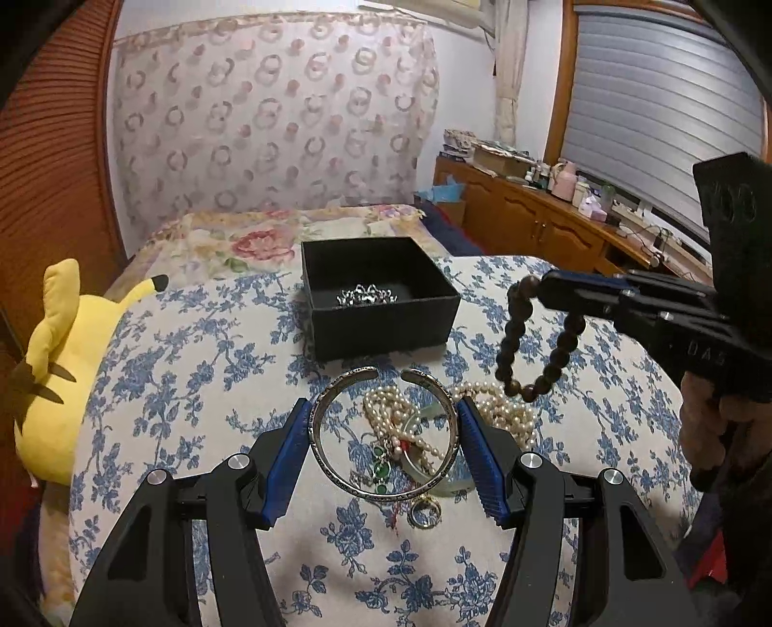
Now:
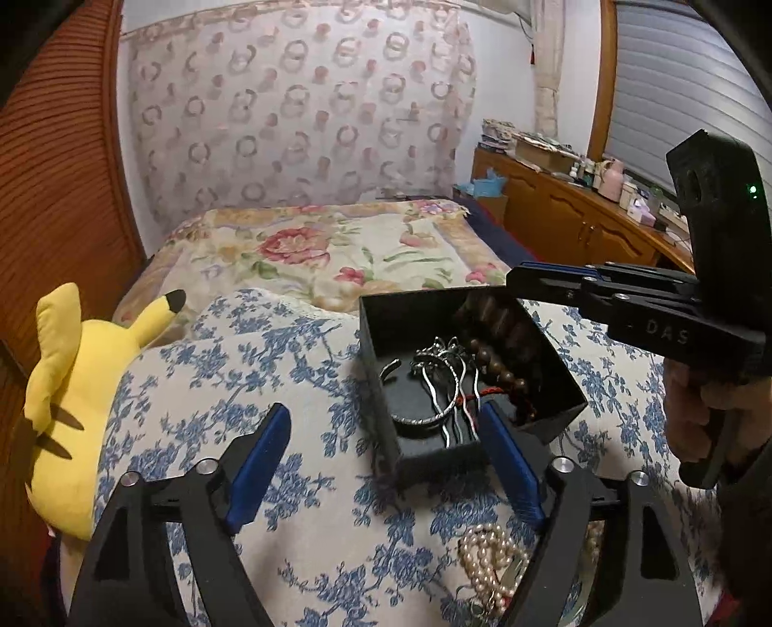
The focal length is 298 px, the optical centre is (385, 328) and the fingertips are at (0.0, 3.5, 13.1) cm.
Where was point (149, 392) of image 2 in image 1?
[145, 320]
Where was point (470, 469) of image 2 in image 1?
[376, 353]
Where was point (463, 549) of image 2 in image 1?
[367, 405]
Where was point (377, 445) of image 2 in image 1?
[308, 337]
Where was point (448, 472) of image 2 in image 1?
[358, 354]
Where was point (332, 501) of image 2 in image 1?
[272, 370]
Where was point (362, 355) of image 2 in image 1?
[304, 288]
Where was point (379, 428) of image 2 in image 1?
[310, 327]
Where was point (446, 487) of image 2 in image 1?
[356, 362]
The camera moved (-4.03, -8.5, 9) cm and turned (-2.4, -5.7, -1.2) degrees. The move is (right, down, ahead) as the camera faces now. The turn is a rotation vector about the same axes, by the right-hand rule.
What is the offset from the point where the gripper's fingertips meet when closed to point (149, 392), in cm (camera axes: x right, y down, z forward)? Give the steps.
In image 1: (145, 320)
Lens distortion: too large to triangulate
Depth by eye ≈ 20.2 cm
Right of the camera ≈ -21.5 cm
Down from the camera ≈ 5.8 cm
Offset = (right, down, depth) - fingertips = (-21.5, 5.8, 20.2) - (0.0, 3.5, 13.1) = (-21.5, 2.3, 7.1) cm
Between the fingers? no
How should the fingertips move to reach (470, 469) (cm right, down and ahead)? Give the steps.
In image 1: (376, 353)
Lens distortion: too large to triangulate
Depth by eye ≈ 17.5 cm
Right of the camera ≈ 5.6 cm
Down from the camera ≈ 9.3 cm
Offset = (right, down, depth) - fingertips = (5.6, 9.3, 17.5) - (0.0, 3.5, 13.1) = (5.6, 5.8, 4.4) cm
Between the fingers? no
